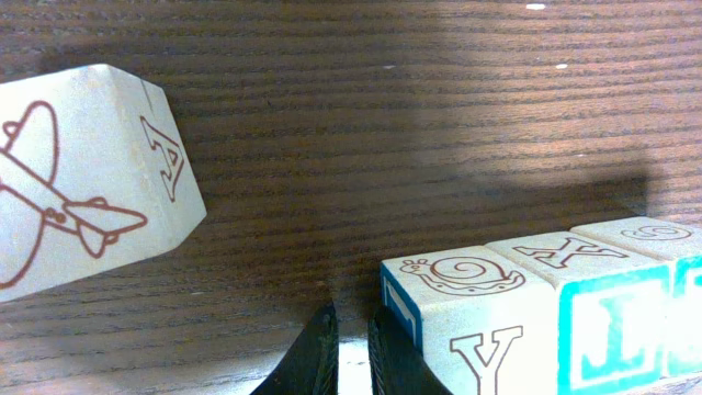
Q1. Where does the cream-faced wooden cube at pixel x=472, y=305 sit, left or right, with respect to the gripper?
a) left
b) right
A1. b

